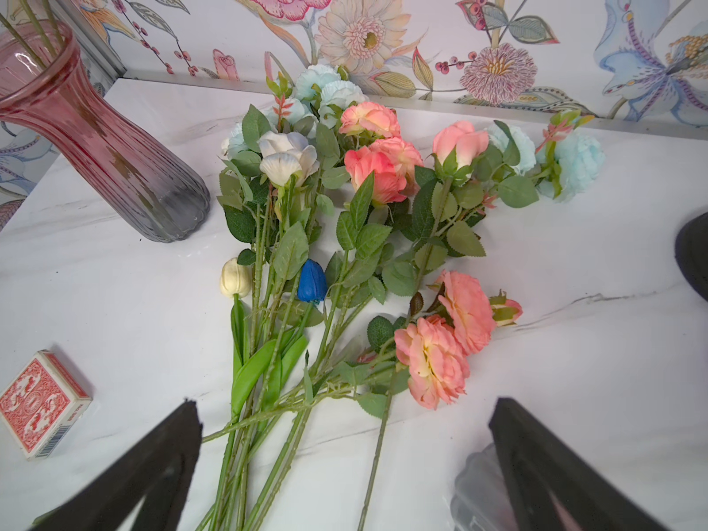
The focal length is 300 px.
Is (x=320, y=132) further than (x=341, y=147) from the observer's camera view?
No

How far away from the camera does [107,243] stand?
16.36 inches

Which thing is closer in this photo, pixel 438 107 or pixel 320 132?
pixel 320 132

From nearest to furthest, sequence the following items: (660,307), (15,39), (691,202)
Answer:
(15,39)
(660,307)
(691,202)

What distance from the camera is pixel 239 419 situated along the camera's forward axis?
292mm

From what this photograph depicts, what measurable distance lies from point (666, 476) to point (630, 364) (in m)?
0.08

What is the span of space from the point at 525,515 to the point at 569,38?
447 millimetres

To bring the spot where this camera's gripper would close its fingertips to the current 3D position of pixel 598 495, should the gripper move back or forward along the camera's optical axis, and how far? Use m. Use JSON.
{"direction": "back", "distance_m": 0.033}

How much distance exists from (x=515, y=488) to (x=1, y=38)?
444 mm

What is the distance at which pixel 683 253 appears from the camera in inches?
12.26

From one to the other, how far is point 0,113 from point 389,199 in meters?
0.33

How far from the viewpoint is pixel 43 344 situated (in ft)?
1.21

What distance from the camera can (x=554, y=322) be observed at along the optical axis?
0.31 meters

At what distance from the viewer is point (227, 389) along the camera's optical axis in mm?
323

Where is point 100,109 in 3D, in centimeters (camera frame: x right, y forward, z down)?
(-23.6, 26.2, -13.5)

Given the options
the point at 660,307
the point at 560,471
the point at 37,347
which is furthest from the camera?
the point at 37,347

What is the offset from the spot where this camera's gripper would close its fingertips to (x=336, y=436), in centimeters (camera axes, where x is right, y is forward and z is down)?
(-1.5, 19.8, 10.7)

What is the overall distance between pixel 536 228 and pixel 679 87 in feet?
0.77

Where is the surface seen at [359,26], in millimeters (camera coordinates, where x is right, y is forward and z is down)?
(7, 389, -300)

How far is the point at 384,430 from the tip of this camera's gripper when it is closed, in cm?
22.1

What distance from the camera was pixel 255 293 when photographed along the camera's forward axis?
0.33 meters

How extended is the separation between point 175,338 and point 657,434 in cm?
48.4

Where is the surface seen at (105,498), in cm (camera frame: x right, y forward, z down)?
(-5.1, 6.0, 4.4)

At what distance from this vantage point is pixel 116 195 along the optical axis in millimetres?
311

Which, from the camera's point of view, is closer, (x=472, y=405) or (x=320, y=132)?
(x=472, y=405)

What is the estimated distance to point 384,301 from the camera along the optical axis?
0.33 meters

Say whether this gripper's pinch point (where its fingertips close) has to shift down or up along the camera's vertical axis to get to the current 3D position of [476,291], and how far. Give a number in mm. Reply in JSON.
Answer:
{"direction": "up", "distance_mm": 26}
